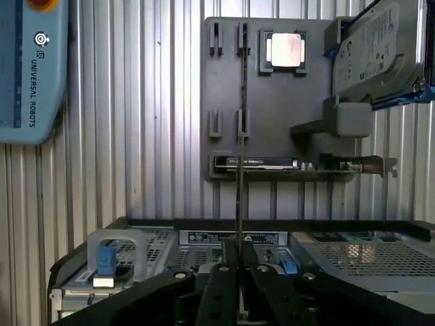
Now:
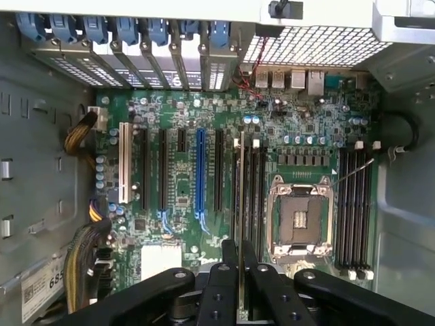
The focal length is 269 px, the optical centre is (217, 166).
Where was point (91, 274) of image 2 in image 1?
out of view
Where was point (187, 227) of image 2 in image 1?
out of view
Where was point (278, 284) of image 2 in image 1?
on the gripper
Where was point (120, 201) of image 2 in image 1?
out of view
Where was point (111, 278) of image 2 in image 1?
out of view
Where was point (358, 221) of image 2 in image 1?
out of view
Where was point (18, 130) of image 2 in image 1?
out of view
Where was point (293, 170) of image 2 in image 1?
hidden
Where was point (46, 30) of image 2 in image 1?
hidden
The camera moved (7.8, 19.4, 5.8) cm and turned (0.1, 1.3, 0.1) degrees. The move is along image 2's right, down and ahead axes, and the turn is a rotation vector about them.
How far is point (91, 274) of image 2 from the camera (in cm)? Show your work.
In image 1: out of view, so can't triangulate
Depth by eye ≈ 28.1 cm
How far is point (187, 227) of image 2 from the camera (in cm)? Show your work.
In image 1: out of view, so can't triangulate
Depth by eye ≈ 30.4 cm
